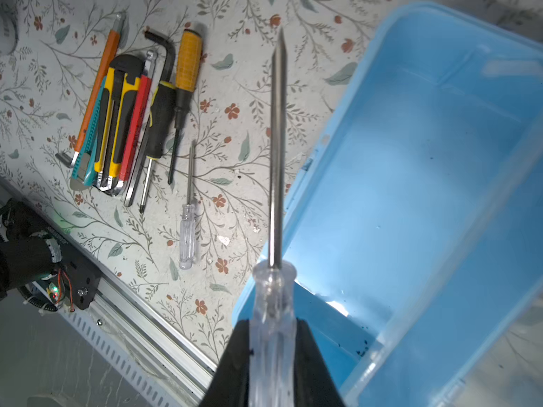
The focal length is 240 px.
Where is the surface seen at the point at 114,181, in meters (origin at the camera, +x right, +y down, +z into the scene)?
(-0.207, -0.027, 0.315)

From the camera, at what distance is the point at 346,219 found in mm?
234

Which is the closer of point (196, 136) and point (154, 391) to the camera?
point (196, 136)

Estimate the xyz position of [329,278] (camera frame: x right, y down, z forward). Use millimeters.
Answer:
(60, 73, 246)

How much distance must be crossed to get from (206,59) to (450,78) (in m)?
0.235

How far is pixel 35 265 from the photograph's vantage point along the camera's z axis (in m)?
0.338

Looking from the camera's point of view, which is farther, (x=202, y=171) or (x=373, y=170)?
(x=202, y=171)

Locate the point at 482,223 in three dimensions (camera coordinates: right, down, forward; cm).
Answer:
(18.0, 1.6, 20.1)

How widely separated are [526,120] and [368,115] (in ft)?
0.379

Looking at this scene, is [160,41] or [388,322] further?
[160,41]

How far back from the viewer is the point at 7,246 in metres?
0.320

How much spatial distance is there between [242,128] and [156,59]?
0.456 feet

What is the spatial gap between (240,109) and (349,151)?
0.124 metres

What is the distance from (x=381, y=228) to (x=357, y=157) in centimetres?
6.8

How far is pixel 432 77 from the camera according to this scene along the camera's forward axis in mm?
191

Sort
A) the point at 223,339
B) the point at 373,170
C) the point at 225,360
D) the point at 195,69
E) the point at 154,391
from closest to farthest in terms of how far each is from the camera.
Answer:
the point at 225,360 < the point at 373,170 < the point at 195,69 < the point at 223,339 < the point at 154,391

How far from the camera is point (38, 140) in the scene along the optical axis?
363mm

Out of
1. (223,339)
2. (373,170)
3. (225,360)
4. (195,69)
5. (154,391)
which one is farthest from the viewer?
(154,391)

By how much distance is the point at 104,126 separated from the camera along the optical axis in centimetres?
29.4

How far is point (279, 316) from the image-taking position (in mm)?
87

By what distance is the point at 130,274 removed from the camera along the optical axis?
337 mm

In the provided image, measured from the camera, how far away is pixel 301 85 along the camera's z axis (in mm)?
234

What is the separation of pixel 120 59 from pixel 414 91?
0.319 meters
